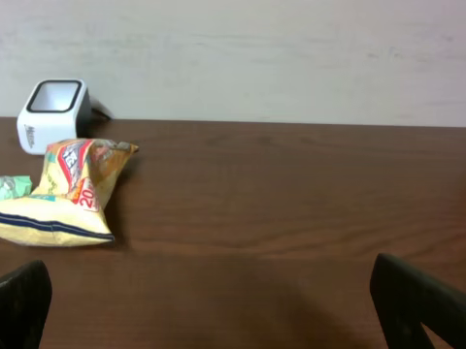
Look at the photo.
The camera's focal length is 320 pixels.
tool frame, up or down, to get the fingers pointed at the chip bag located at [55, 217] down
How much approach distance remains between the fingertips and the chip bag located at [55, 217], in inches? 6.8 inches
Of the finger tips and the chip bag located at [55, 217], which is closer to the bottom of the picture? the finger tips
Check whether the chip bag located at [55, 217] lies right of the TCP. nope
